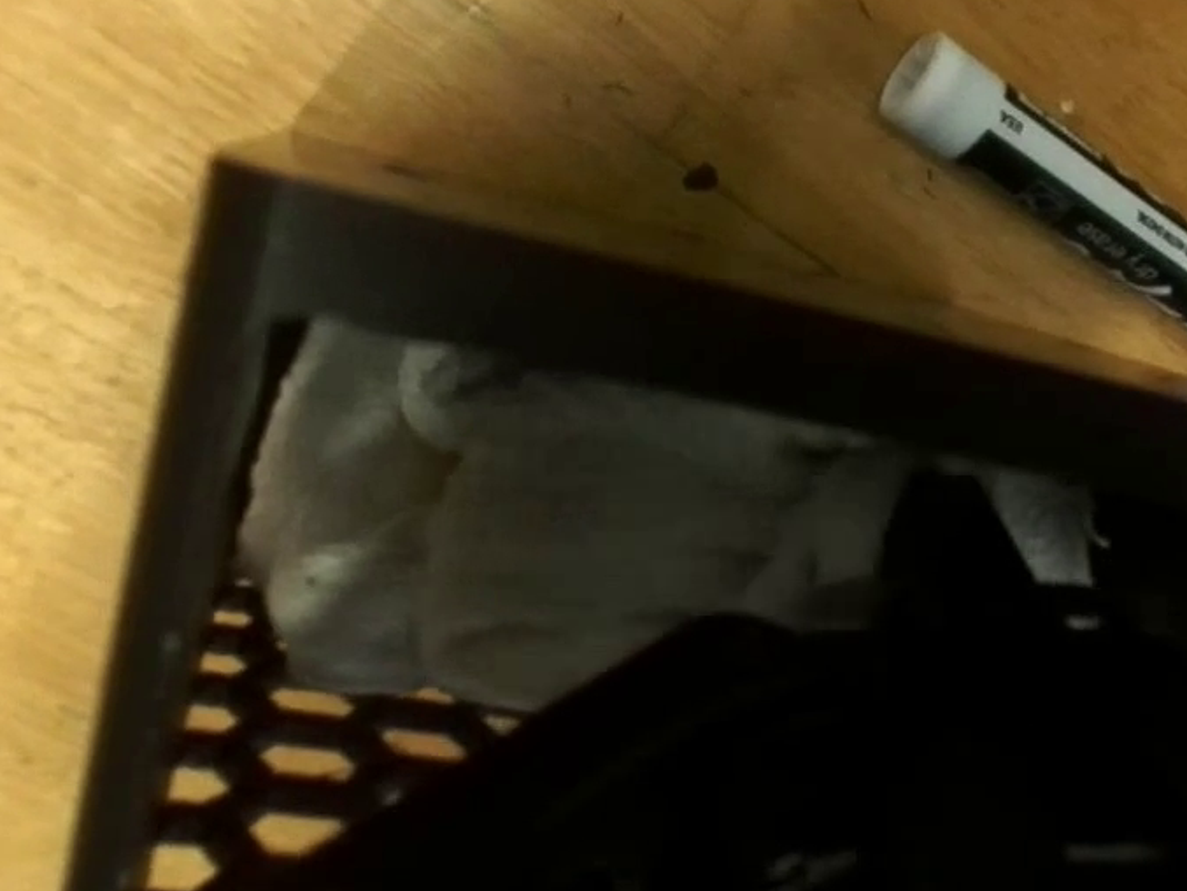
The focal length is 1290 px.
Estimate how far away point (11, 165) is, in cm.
21.1
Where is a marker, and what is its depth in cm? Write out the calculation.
Position in the image: (1121, 228)
Endpoints: (1097, 262), (1149, 193)
Size in the image = sqrt((1149 - 1097)**2 + (262 - 193)**2) = 86 px
Real size ~ 1.6 cm
Depth = focal length * real size / size in the image = 1290 * 1.6 / 86 = 24.0 cm
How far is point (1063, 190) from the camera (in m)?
0.240
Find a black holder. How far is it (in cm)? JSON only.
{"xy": [709, 344], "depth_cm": 10.7}
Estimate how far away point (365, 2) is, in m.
0.220
